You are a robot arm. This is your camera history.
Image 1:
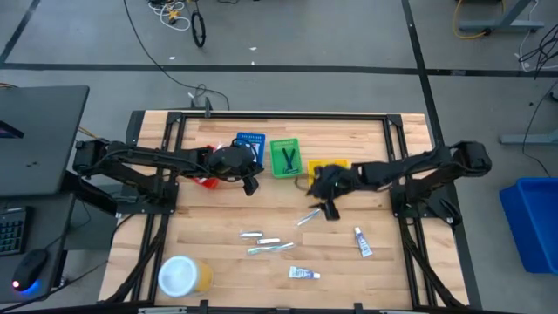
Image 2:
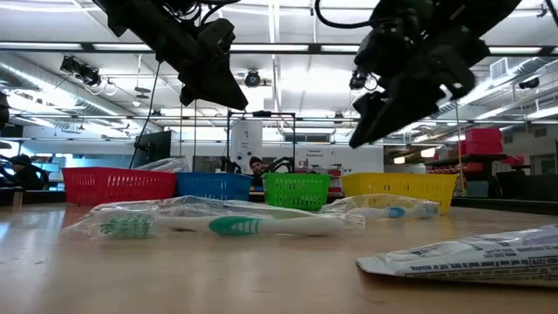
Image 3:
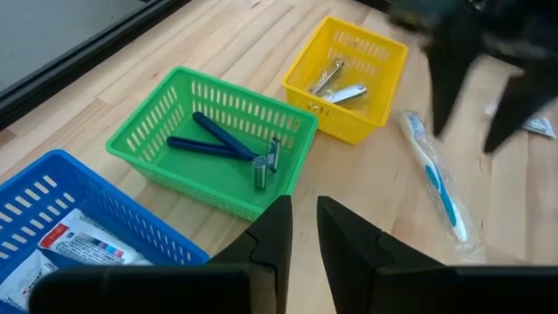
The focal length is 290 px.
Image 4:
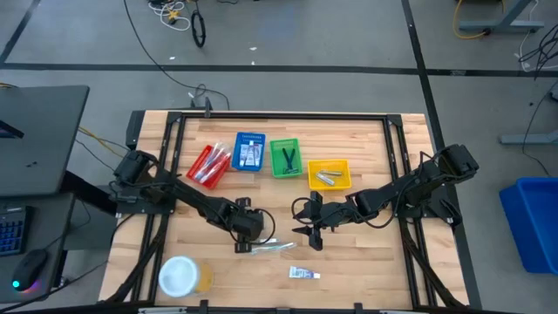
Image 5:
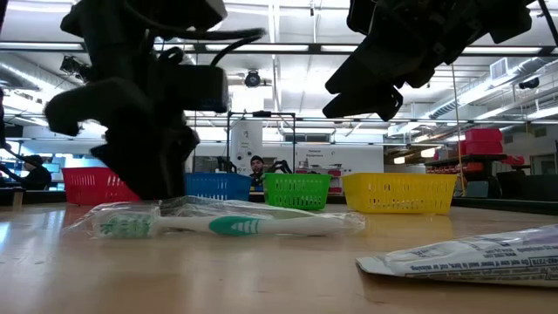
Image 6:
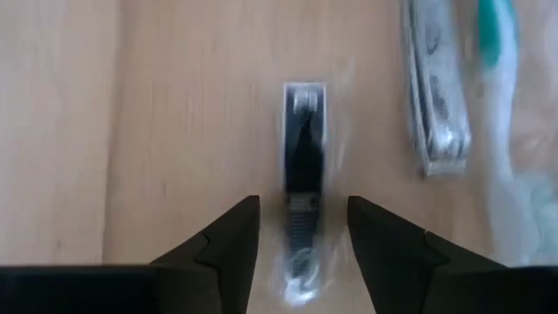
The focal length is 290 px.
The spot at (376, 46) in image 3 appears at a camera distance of 37.3 cm.
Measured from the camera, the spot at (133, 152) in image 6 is 11.6 cm away.
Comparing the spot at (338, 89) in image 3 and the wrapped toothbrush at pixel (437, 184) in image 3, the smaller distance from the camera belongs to the wrapped toothbrush at pixel (437, 184) in image 3.
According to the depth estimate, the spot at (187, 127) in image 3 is 31.1 cm from the camera.
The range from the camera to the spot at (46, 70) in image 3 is 31.2 cm.
